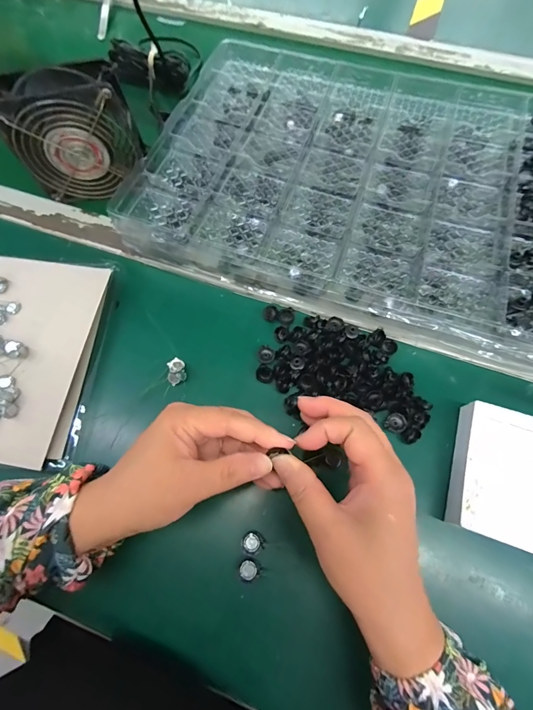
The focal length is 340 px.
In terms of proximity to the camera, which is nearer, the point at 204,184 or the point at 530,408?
the point at 530,408

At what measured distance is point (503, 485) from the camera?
0.28m

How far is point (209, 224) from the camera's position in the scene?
0.33 metres

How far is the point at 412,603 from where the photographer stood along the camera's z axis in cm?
18.5

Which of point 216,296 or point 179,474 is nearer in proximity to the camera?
point 179,474

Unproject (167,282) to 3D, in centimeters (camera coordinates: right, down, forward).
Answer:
(-10.3, -7.6, 35.8)

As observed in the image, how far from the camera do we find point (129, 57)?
49.0cm

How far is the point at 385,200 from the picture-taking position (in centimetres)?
35.5

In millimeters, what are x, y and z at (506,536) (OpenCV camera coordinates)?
(185, 140, 265)

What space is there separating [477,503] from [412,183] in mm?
314

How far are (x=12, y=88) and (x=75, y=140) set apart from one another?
68mm

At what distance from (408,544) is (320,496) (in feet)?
0.17

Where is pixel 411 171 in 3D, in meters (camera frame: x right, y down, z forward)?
(0.156, -0.197, 0.370)

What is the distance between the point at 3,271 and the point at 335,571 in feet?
1.29

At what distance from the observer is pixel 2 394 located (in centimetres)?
29.5

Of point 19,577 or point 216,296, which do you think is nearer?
point 19,577

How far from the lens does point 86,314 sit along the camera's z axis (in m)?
0.32

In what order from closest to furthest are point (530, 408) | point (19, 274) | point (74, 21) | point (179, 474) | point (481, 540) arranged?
point (179, 474) < point (481, 540) < point (530, 408) < point (19, 274) < point (74, 21)

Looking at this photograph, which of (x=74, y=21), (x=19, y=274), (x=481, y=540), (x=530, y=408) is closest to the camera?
(x=481, y=540)

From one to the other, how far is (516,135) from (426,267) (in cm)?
22.0

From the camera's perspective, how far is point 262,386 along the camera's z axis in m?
0.31

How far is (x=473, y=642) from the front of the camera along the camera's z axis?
244mm

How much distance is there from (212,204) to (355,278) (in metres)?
0.16
